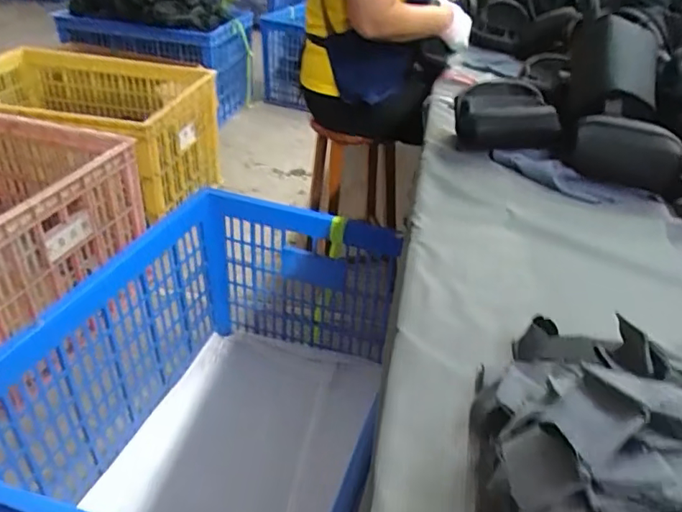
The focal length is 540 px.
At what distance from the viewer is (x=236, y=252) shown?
5.325ft

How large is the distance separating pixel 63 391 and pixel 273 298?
2.150ft

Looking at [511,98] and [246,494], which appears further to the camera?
[246,494]

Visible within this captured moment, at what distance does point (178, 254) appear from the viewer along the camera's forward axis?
4.909 ft

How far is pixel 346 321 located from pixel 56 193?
2.945ft

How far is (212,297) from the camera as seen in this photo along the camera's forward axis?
1.716m

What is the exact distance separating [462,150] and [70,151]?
1.745 meters

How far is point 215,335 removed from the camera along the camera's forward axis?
68.79 inches

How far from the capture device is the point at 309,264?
1.542 meters

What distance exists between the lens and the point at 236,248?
1618 millimetres

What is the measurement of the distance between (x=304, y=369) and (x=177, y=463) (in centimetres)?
43.8

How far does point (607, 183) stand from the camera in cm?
88.1

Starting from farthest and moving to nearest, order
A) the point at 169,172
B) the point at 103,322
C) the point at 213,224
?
the point at 169,172 → the point at 213,224 → the point at 103,322

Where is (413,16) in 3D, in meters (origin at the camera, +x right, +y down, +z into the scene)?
(0.192, -0.630, 1.391)

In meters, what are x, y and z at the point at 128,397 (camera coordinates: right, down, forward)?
(-0.517, 0.345, 1.375)

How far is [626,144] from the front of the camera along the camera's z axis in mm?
816

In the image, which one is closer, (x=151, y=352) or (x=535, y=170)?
(x=535, y=170)

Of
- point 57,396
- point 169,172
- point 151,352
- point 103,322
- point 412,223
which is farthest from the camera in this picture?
point 169,172

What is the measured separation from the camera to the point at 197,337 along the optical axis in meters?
1.661

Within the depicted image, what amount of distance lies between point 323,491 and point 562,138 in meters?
1.106

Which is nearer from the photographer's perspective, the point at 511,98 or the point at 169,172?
the point at 511,98

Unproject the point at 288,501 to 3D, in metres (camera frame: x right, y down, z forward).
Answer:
(-0.140, 0.669, 1.502)

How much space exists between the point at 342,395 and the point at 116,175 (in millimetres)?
1060
